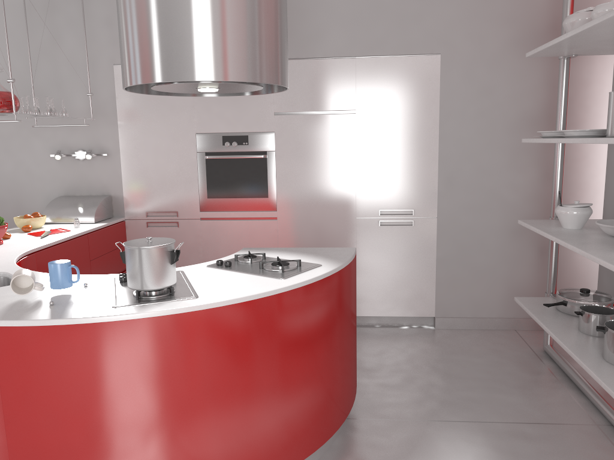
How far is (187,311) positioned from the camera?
1.86 metres

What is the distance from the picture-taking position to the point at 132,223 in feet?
13.6

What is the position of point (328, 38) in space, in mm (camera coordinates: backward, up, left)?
(-3805, 1371, -157)

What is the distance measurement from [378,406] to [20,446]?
1.77m

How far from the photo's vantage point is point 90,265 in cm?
360

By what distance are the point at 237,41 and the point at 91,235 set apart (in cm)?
228

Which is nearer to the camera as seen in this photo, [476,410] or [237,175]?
[476,410]

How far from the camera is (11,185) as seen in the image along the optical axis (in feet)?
13.7

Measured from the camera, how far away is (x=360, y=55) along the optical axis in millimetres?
3808

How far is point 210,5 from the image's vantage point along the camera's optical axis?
69.8 inches

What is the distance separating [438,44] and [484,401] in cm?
240

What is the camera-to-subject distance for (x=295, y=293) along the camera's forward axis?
2.13 metres

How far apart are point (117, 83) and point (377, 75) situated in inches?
76.2

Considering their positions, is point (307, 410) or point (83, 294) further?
point (307, 410)

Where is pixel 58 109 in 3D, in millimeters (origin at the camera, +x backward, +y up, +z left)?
(-4055, 921, 1895)

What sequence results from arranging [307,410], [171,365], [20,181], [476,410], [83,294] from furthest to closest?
[20,181]
[476,410]
[307,410]
[83,294]
[171,365]

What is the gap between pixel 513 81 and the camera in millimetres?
3749

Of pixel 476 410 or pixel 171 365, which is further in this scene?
pixel 476 410

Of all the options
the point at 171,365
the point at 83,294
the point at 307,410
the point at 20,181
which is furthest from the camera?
the point at 20,181

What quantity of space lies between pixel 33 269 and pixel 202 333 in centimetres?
158

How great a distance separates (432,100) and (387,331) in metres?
1.74

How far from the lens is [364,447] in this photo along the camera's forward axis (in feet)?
8.28

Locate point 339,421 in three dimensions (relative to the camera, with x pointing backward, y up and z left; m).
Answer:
(-2.52, -0.91, -0.15)
